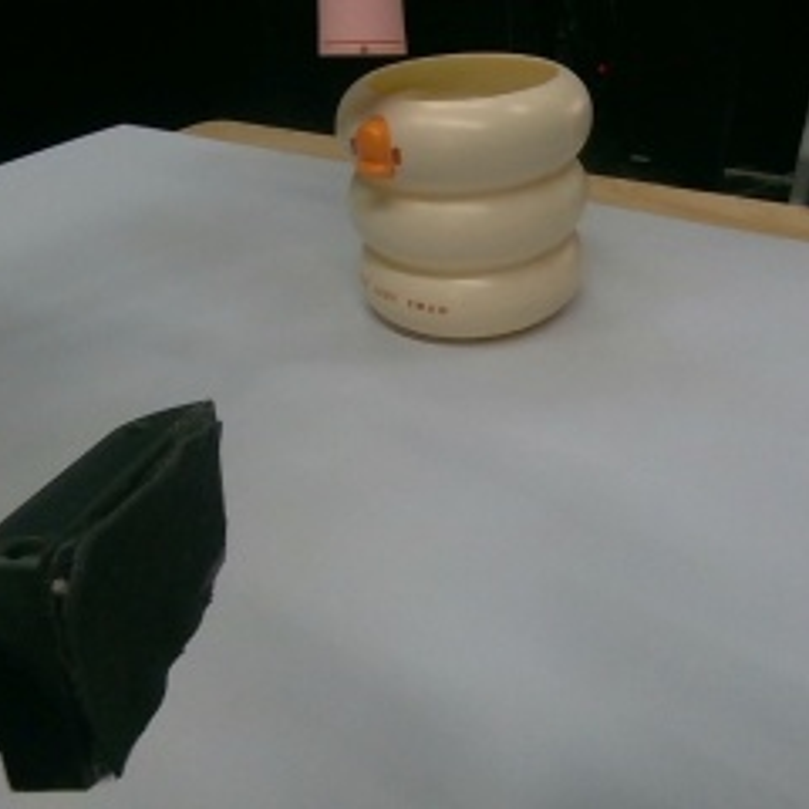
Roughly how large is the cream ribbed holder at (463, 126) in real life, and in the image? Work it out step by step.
True size ≈ 9.6 cm
Edge pixels: (348, 197), (584, 197)
Size in the image = 584 - 348 = 236 px
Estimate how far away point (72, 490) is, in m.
0.07
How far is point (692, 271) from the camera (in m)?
0.36
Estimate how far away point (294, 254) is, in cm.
40.2
